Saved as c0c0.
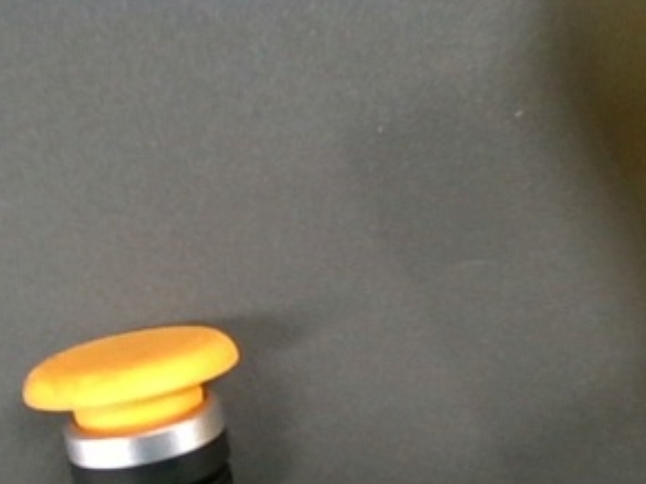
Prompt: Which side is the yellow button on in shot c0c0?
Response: left

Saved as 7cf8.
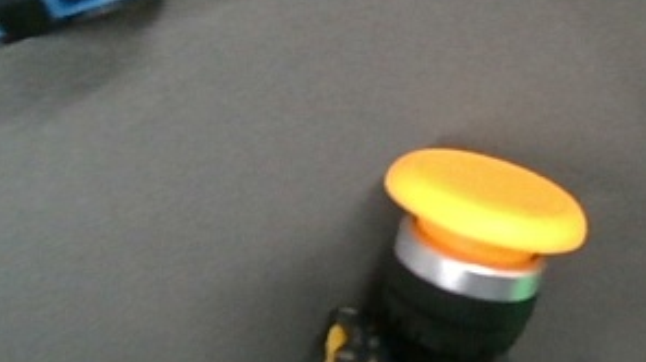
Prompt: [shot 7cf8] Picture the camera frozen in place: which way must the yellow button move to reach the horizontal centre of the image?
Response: left

